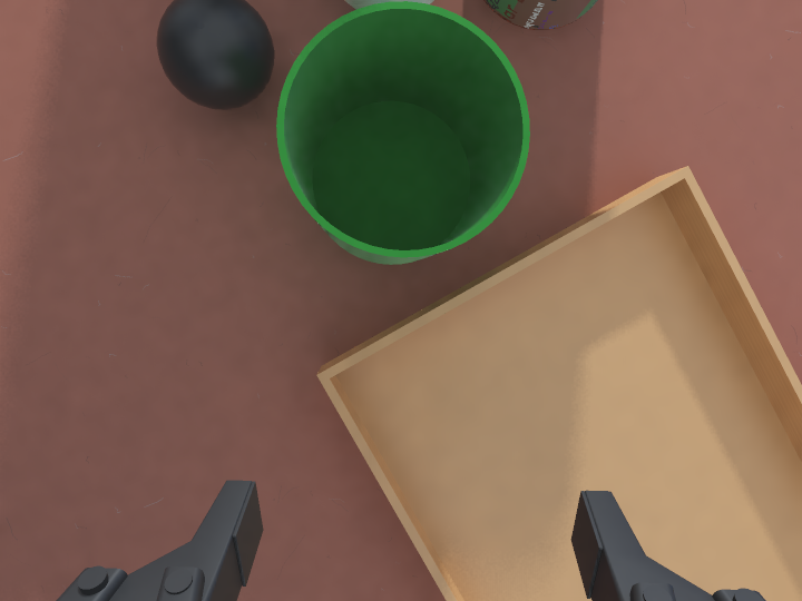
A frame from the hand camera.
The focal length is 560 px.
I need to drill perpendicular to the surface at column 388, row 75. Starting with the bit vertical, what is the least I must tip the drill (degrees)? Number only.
90

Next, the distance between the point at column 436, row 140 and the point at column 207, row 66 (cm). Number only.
11.4

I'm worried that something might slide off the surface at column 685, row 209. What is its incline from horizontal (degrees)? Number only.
90

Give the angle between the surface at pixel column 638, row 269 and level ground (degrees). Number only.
0

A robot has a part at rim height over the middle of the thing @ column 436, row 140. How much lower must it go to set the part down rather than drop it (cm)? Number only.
9.7

